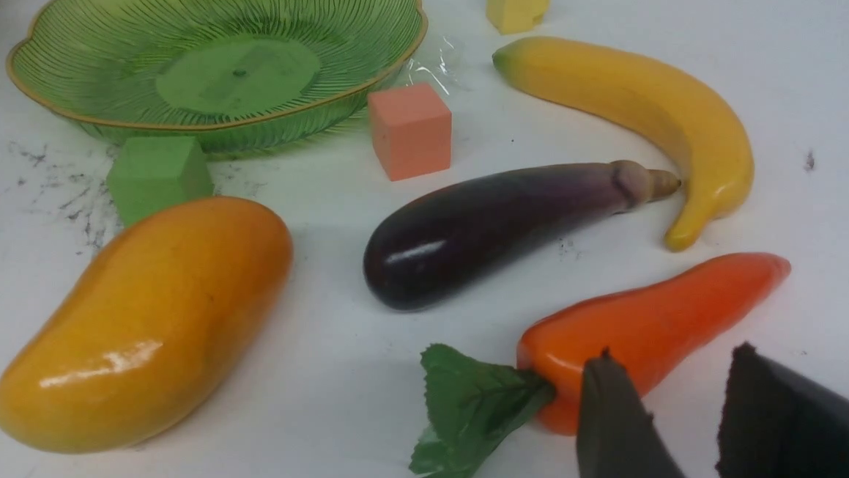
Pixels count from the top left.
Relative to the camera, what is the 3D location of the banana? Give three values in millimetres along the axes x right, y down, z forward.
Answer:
[107, -91, 369]
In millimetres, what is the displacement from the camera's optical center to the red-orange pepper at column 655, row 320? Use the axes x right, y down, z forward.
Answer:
[85, 27, 239]
